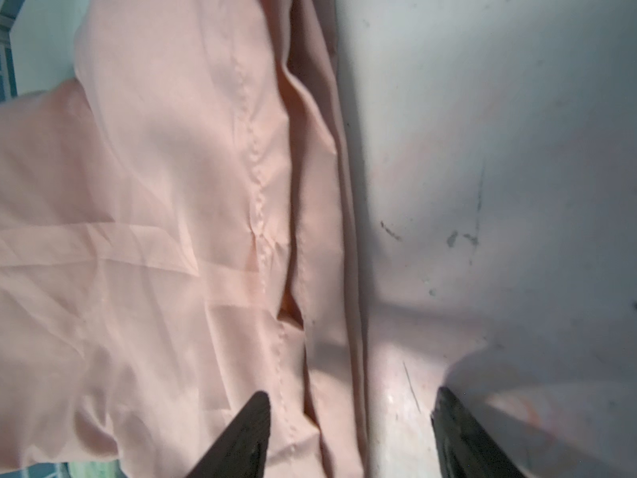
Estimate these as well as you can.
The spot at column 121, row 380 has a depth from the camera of 246 millimeters.
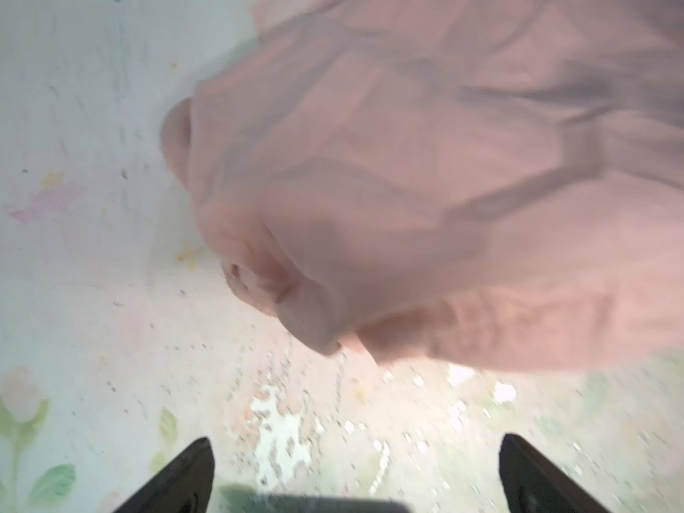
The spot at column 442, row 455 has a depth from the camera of 208 millimeters.
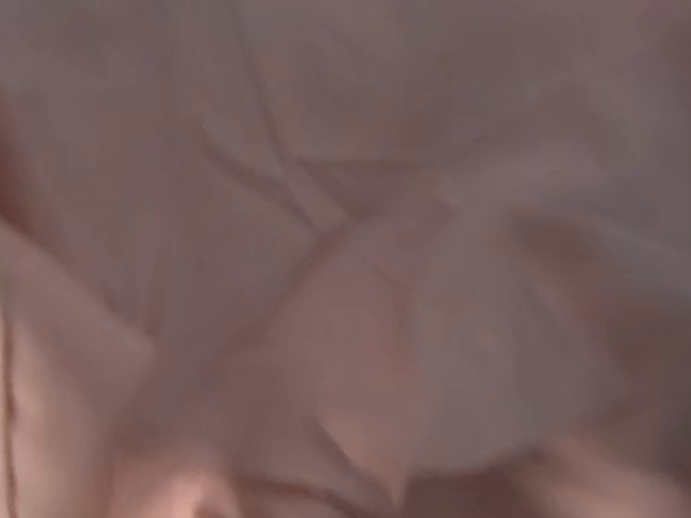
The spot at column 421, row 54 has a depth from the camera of 170 millimeters.
